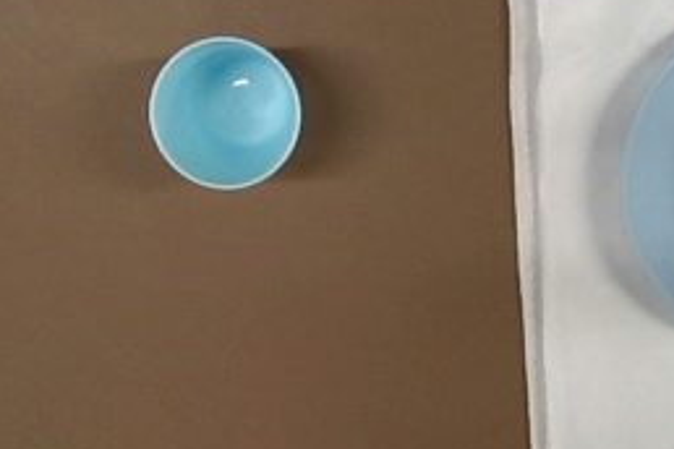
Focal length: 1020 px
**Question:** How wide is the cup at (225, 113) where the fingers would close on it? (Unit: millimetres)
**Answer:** roughly 84 mm

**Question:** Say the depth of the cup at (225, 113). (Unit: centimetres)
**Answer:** roughly 58.0 cm

